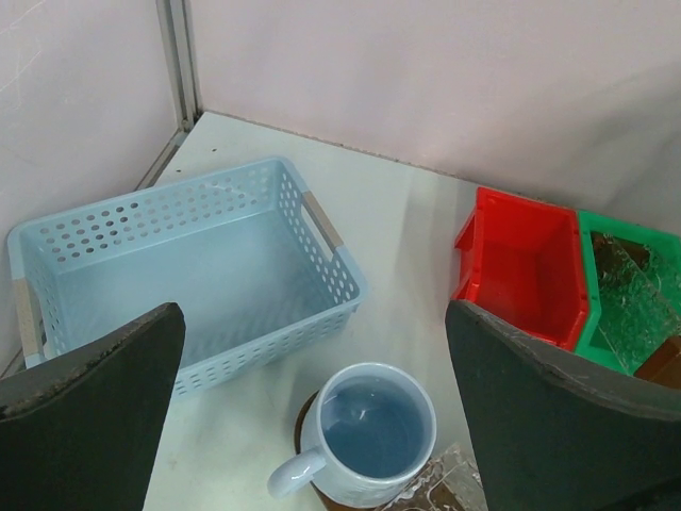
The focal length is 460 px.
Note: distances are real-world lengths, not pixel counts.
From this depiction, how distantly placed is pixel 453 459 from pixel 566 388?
1.150ft

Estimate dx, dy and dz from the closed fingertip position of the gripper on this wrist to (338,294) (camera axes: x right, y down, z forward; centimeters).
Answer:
(0.7, 2.1, 33.3)

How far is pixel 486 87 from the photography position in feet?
1.889

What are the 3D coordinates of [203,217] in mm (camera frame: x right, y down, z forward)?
(-164, -45, 540)

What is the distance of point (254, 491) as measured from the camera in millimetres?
400

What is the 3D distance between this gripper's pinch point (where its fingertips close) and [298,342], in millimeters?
311

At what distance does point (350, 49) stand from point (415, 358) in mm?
385

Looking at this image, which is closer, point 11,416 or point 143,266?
point 11,416

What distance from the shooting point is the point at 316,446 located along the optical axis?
33.6 centimetres

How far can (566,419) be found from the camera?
80 millimetres

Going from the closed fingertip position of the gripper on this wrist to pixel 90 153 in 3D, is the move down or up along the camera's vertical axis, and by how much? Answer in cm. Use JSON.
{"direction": "up", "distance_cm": 13.7}

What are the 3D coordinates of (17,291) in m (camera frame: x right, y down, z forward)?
(-0.286, 0.032, 0.388)

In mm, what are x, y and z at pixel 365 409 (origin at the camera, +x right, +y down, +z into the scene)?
(22, 141, 421)

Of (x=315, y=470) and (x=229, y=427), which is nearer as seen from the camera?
(x=315, y=470)

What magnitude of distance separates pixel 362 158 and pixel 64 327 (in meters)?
0.440

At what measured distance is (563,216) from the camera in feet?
1.810

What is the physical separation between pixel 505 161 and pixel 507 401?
599 mm

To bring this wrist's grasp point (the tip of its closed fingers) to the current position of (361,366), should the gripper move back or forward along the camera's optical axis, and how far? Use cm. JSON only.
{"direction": "forward", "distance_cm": 21.5}

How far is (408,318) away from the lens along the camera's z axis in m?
0.526

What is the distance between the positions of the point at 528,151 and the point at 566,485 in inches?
24.24

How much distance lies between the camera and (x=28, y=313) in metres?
0.378

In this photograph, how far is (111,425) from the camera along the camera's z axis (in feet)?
0.316

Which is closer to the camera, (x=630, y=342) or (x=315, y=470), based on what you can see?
(x=315, y=470)

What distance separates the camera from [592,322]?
1.545ft

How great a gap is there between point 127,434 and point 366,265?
0.466m

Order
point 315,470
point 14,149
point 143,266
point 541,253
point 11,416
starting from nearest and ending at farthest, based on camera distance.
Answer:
point 11,416, point 315,470, point 14,149, point 143,266, point 541,253

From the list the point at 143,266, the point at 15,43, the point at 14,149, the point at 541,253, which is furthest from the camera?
the point at 541,253
